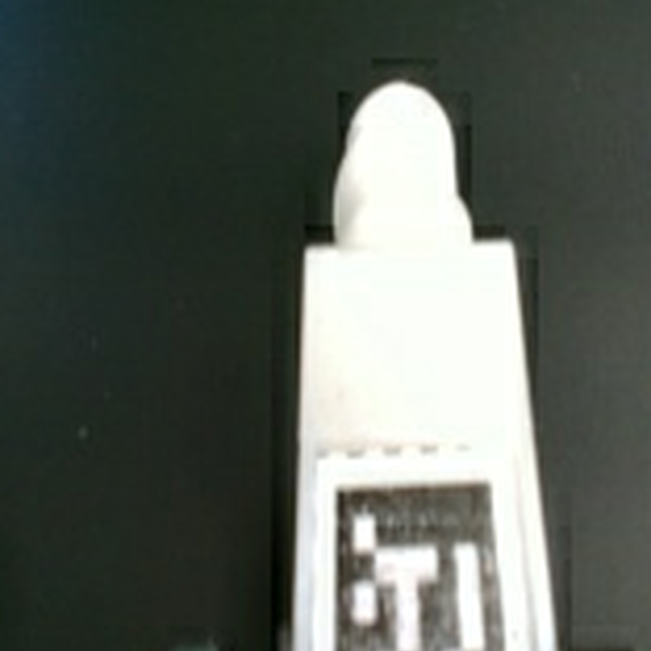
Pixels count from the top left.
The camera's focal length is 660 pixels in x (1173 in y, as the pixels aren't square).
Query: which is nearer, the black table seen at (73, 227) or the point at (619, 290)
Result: The point at (619, 290), by the look of it.
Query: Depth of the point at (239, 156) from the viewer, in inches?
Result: Close to 6.0 in.
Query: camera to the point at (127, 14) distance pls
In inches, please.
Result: Roughly 7.0 in.
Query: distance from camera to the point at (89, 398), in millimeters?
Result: Roughly 136 mm from the viewpoint.
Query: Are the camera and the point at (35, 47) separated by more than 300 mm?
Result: No
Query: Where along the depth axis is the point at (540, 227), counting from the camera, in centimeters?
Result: I'd estimate 13.2 cm.
